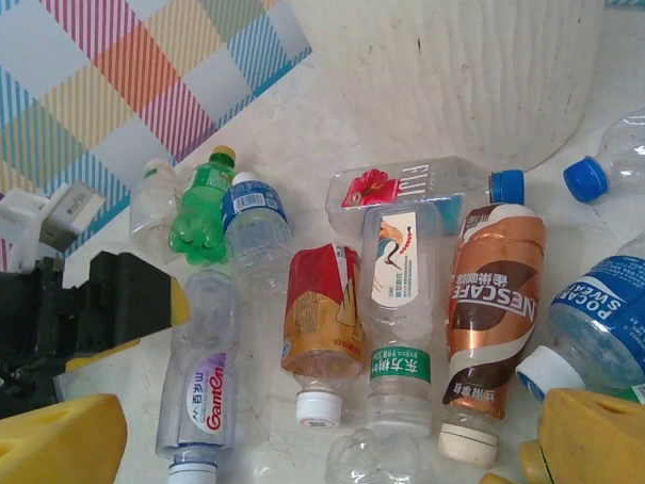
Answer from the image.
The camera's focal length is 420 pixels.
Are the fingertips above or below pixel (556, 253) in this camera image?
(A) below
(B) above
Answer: A
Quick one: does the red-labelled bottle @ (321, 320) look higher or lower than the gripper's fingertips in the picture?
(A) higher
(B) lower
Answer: A
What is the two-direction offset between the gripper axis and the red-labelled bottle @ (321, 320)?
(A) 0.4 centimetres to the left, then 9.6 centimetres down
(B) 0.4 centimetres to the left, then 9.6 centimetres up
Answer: A
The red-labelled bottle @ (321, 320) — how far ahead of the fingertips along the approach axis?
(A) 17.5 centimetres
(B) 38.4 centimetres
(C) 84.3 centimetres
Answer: A
